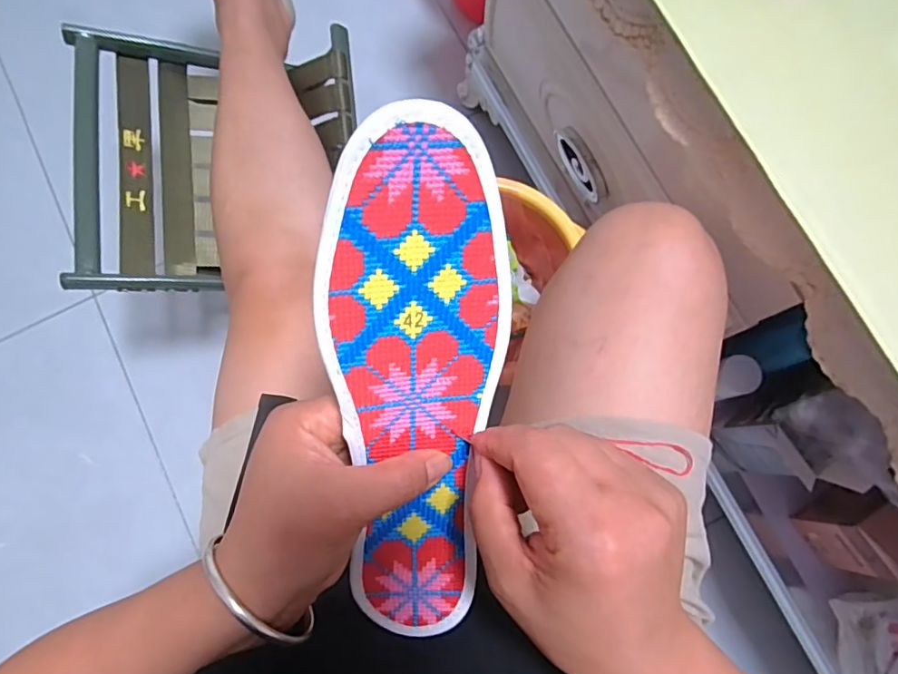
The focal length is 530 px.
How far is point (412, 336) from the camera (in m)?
0.23
